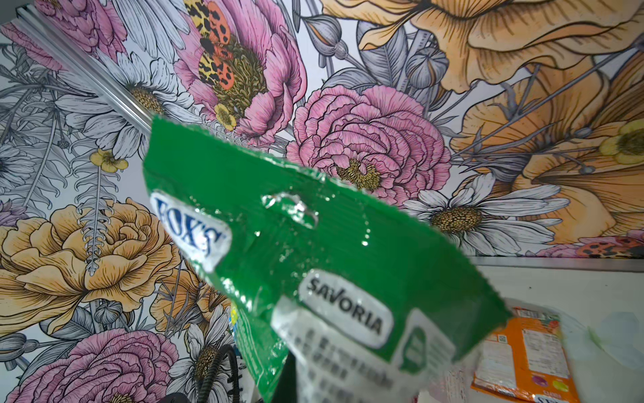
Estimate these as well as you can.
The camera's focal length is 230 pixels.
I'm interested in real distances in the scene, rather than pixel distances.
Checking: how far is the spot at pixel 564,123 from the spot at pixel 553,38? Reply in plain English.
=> About 4.2 inches apart.
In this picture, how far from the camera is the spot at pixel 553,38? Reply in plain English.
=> It's about 9.7 inches away.
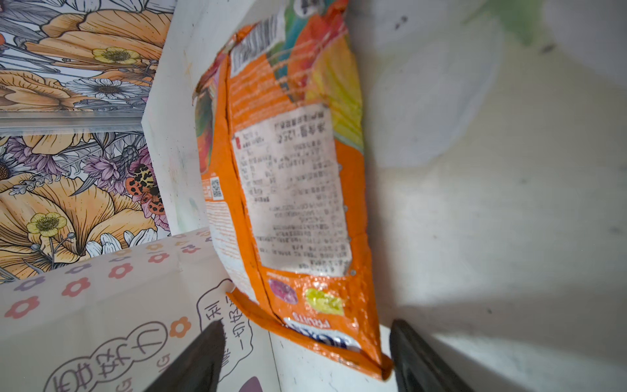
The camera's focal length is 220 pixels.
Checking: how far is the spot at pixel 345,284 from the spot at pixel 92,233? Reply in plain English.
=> About 31.7 inches apart.
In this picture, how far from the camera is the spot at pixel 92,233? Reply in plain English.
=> It's about 24.0 inches away.
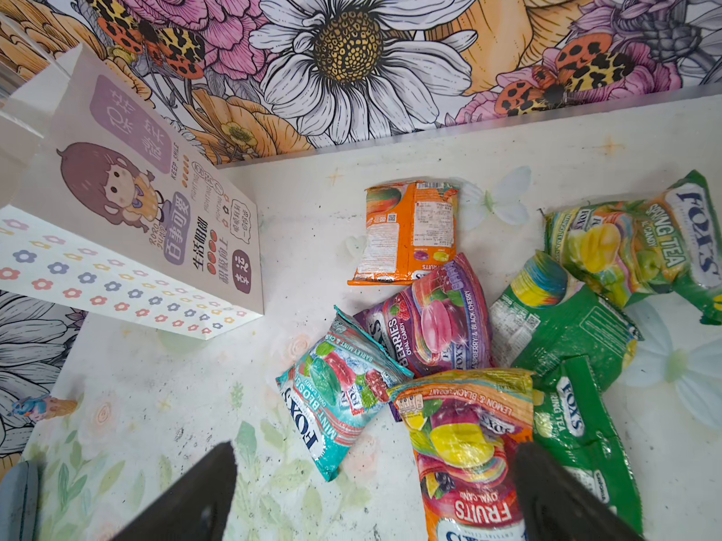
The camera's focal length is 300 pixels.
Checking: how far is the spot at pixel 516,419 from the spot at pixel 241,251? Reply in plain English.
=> About 16.4 inches apart.
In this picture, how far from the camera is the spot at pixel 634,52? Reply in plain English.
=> It's about 13.7 inches away.
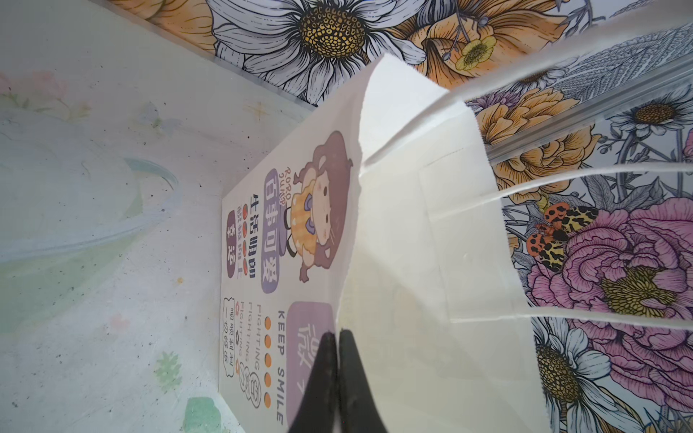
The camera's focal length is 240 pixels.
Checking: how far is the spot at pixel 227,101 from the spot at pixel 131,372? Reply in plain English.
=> About 13.3 inches apart.
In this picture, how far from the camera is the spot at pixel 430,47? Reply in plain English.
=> It's about 16.3 inches away.
